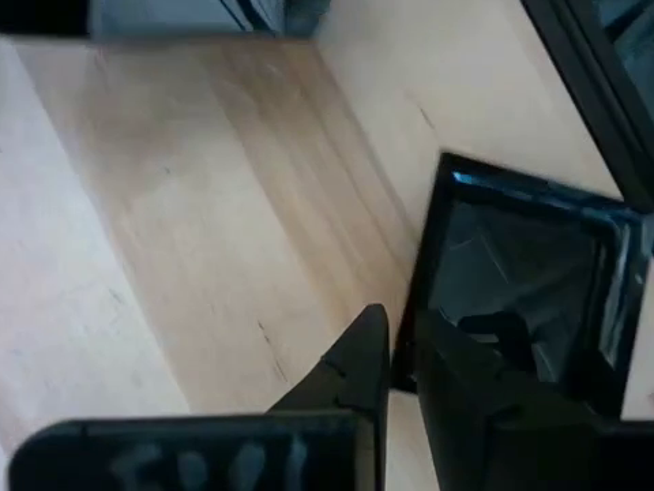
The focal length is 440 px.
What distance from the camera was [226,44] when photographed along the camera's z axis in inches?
5.14

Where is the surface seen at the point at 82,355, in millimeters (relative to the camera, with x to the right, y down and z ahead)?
(-65, 29, 123)

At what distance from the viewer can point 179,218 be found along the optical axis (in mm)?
126

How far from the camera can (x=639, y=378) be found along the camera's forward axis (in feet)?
0.403

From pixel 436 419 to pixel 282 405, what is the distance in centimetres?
3.6

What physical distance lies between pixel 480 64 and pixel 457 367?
98mm

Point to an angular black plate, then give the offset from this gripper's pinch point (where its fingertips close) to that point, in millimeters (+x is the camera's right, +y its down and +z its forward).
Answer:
(526, 280), offset (37, -10, 14)

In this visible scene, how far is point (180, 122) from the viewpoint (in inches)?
5.05

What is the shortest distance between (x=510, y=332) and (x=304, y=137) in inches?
3.19

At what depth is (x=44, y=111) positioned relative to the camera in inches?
5.04

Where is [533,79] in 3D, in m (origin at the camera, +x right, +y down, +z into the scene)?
(0.064, -0.051, 0.130)

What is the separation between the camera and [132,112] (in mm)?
128

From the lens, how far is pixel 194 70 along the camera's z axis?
0.425 feet

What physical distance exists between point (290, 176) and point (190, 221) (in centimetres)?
3.1

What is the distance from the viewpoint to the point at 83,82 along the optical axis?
0.422 ft
